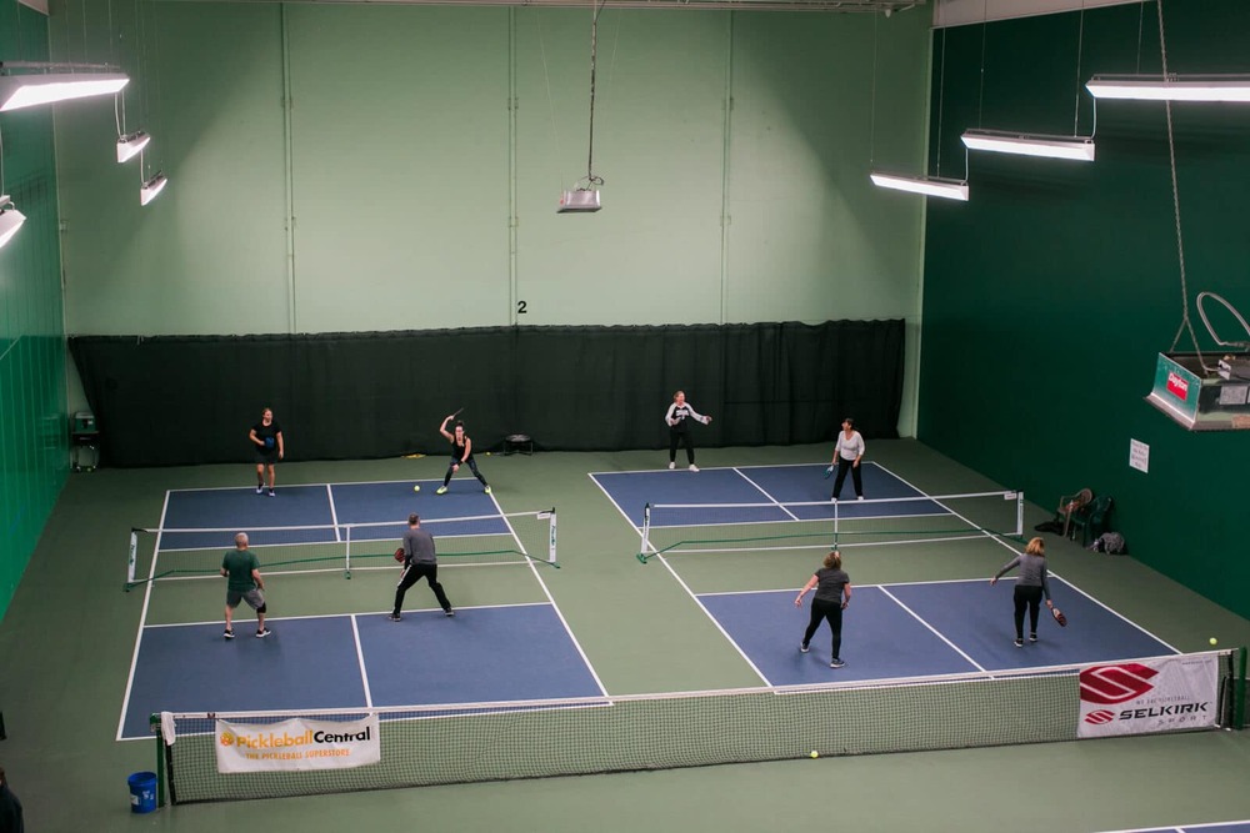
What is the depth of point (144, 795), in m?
12.539
